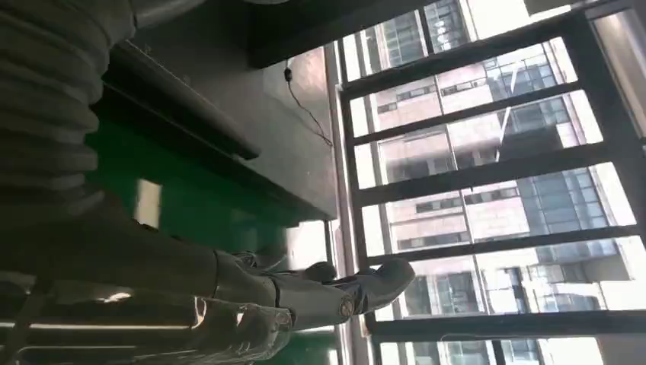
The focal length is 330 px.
Say the depth of the spot at pixel (465, 268). Answer in a sentence. It's 2.72 metres away.
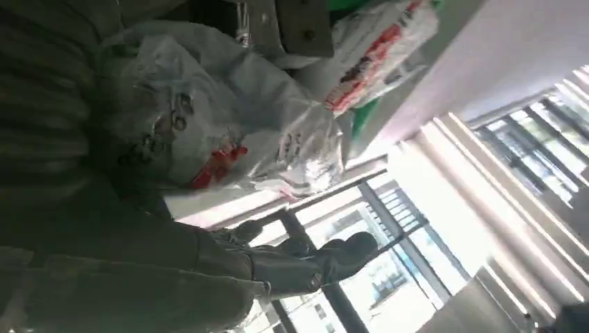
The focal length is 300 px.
Say the depth of the spot at pixel (330, 292). Answer in a sentence. It's 3.00 metres away.
